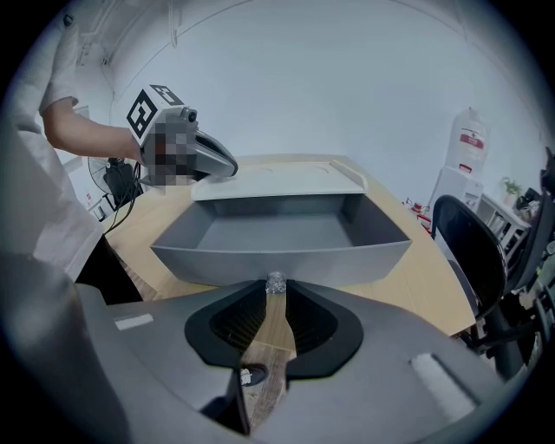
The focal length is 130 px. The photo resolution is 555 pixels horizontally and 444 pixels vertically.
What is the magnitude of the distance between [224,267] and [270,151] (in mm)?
975

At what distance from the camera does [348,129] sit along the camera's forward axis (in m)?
0.71

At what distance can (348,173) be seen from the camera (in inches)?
7.29

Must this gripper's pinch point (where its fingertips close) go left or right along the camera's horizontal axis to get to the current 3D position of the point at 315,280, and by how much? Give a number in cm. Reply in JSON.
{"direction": "right", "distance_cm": 4.4}

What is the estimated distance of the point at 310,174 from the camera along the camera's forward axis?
0.20 m

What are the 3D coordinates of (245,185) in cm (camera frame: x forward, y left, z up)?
(17.9, 4.5, 4.8)

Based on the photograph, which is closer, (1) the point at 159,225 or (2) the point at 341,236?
(2) the point at 341,236

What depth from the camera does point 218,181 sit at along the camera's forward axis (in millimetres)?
199

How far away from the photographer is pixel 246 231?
7.70 inches

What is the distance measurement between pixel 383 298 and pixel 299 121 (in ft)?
3.25

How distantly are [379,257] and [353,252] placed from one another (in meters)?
0.03

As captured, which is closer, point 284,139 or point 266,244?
point 266,244

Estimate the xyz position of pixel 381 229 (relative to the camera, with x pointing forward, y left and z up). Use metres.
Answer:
(0.123, -0.115, -0.012)

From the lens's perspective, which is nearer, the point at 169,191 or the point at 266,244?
the point at 266,244

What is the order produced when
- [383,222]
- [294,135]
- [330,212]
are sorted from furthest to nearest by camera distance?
[294,135]
[330,212]
[383,222]

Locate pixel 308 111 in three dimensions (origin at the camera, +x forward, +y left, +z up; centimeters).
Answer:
(70.8, -20.0, 70.8)

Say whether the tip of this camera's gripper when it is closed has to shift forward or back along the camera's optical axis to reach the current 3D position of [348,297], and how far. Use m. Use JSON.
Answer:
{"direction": "back", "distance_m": 0.041}

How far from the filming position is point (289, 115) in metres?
0.75

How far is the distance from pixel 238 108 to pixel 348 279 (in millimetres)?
1149

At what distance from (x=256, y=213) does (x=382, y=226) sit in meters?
0.18

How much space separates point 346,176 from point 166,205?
470mm

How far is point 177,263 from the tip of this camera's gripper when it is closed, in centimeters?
10.7

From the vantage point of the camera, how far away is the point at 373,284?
120 millimetres

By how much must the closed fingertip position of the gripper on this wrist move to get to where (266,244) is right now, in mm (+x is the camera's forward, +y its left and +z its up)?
(65, 8, 18)

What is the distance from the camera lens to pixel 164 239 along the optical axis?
0.13 m

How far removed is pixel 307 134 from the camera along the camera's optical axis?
799mm

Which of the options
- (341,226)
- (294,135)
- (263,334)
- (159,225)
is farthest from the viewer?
(294,135)
